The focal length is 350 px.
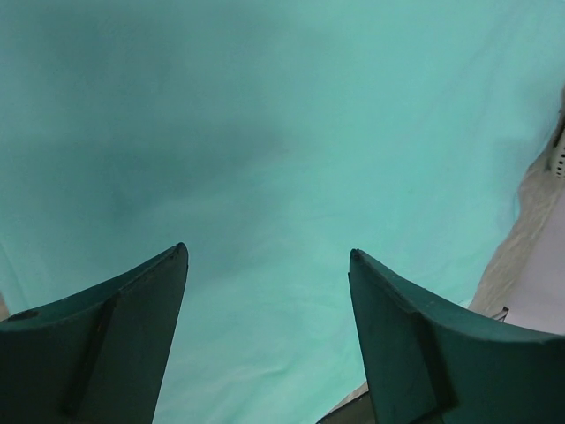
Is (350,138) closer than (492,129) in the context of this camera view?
Yes

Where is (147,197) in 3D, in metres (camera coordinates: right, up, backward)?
(-0.070, 0.009, -0.181)

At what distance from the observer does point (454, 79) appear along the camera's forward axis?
29.7cm

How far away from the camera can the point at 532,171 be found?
0.51 m

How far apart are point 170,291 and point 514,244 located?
650mm

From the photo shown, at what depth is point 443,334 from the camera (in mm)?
64

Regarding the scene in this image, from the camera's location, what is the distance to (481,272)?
556 millimetres

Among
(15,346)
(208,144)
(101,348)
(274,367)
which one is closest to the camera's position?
(15,346)

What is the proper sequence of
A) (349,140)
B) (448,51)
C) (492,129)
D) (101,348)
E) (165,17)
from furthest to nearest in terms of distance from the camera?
(492,129) > (448,51) > (349,140) > (165,17) > (101,348)

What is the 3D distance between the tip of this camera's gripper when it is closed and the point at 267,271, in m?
0.11

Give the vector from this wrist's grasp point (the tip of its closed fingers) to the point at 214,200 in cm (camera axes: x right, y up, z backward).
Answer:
(-3.4, 2.6, -5.6)

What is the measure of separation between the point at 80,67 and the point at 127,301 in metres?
0.11

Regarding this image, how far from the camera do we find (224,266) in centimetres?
23.1

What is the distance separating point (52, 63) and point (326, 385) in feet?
1.28

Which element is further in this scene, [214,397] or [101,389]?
[214,397]

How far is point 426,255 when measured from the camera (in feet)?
1.34

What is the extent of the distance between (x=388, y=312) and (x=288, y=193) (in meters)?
0.15

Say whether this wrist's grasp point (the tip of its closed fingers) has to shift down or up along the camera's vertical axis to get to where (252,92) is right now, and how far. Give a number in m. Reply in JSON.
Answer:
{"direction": "up", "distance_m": 0.085}

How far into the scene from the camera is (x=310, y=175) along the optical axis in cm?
24.3

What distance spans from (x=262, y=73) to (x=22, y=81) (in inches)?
4.34

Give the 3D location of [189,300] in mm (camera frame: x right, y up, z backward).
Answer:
(-60, -57, -226)

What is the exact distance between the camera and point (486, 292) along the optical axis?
62.2 centimetres

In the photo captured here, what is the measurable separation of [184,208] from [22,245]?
0.08m

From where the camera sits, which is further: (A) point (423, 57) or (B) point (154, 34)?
(A) point (423, 57)

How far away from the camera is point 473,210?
17.16 inches

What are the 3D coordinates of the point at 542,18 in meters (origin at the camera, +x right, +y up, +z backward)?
(0.261, 0.196, -0.342)

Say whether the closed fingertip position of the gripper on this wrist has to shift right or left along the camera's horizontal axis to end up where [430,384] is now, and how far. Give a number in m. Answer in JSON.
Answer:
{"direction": "right", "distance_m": 0.036}
